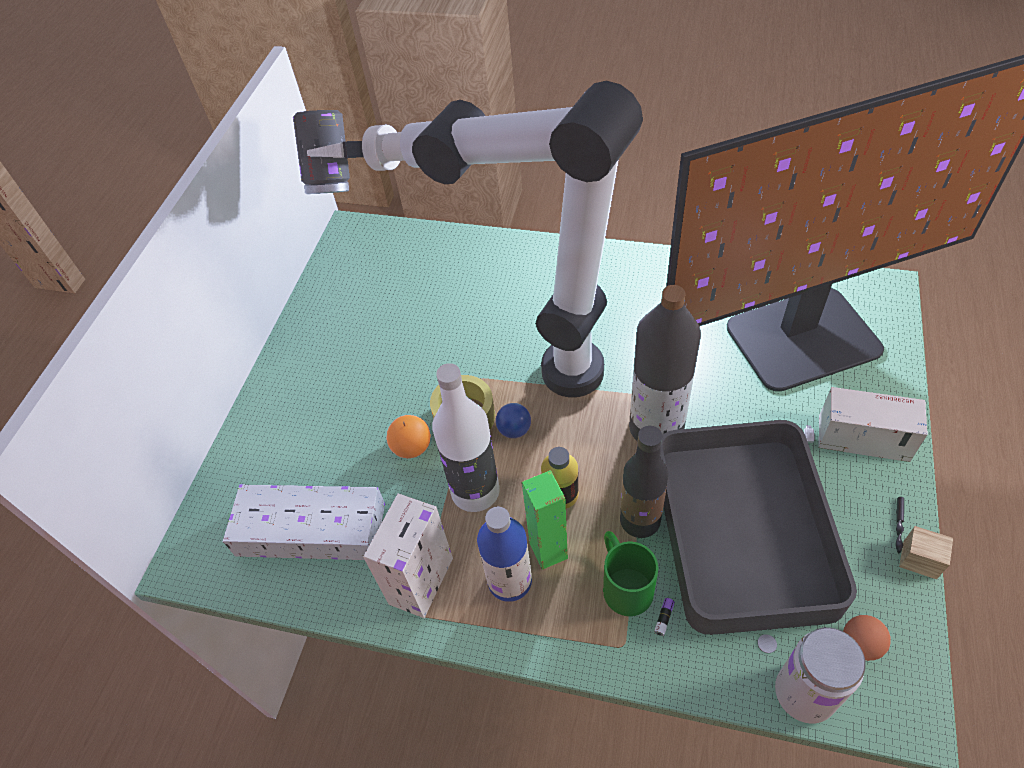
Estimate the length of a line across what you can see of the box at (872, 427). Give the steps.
Real size ≈ 9.5 cm
Opposite edges: (868, 455), (877, 393)
Apparent size = √((877 - 868)² + (455 - 393)²) = 63 px
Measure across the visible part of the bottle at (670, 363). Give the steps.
Real size ≈ 8.3 cm
Opposite edges: (634, 361), (695, 366)
Apparent size = √((695 - 634)² + (366 - 361)²) = 61 px
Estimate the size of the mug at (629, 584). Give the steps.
Real size ≈ 9.8 cm
Opposite edges: (629, 615), (631, 542)
Apparent size = √((631 - 629)² + (615 - 542)²) = 73 px
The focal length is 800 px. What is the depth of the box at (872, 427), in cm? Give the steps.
Depth = focal length × real size / apparent size = 800 × 9.5 / 63 = 120.6 cm
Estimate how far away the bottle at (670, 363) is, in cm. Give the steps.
Depth = focal length × real size / apparent size = 800 × 8.3 / 61 = 108.9 cm
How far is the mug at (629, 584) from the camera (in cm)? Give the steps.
Depth = focal length × real size / apparent size = 800 × 9.8 / 73 = 107.4 cm
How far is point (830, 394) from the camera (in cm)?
120.7
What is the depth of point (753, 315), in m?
1.39
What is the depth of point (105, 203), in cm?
280.9
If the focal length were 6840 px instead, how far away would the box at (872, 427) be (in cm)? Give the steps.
Depth = focal length × real size / apparent size = 6840 × 9.5 / 63 = 1031.4 cm
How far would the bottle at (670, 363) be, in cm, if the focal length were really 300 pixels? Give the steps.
Depth = focal length × real size / apparent size = 300 × 8.3 / 61 = 40.8 cm
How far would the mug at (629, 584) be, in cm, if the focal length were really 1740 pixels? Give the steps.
Depth = focal length × real size / apparent size = 1740 × 9.8 / 73 = 233.6 cm
